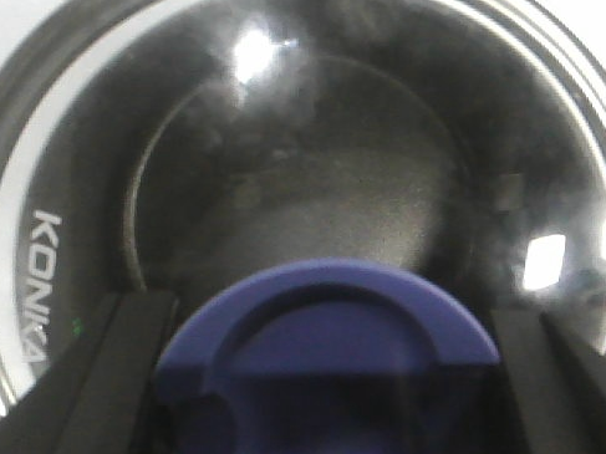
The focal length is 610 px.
(1) Estimate the distance from the camera to point 122,35.
Solution: 9.1 inches.
(2) Estimate the distance that separates point 563,450 and point 303,330.
Solution: 1.6 inches.
(3) the depth at point 563,450?
Solution: 3.4 inches.
